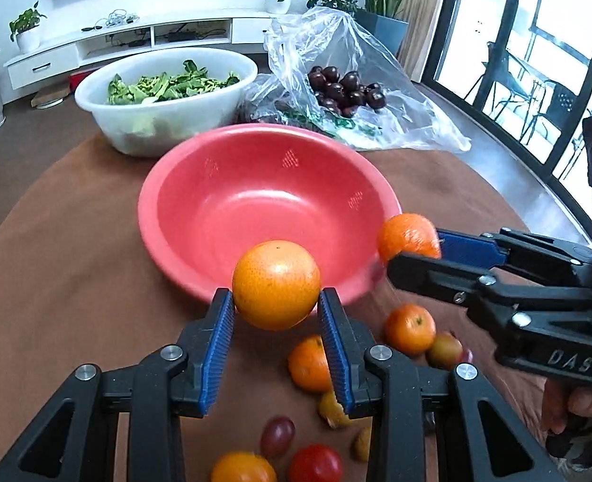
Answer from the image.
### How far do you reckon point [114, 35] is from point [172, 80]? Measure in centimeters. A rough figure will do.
I'd say 186 cm.

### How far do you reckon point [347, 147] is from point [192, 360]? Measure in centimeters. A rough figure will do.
I'd say 24 cm.

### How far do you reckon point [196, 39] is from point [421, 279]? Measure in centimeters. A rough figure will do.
I'd say 204 cm.

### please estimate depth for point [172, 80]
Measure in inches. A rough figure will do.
I'd say 12 in.

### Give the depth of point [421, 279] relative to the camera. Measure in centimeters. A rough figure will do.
Approximately 13 cm.

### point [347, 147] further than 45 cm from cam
Nope.

